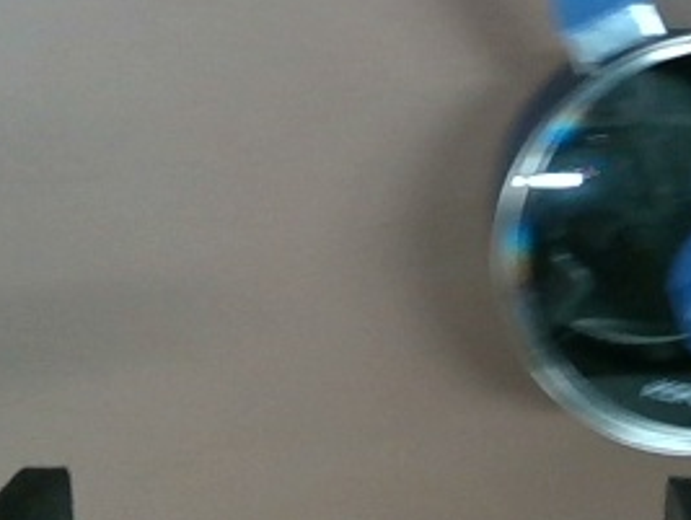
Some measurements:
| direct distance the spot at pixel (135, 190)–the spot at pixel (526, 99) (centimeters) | 18.8 |
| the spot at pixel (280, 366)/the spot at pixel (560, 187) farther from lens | spot at pixel (280, 366) |
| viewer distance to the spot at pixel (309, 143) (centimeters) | 46.9 |
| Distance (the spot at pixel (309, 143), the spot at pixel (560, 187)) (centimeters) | 13.3 |
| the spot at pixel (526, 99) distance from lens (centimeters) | 45.9 |
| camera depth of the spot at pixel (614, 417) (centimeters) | 40.6 |
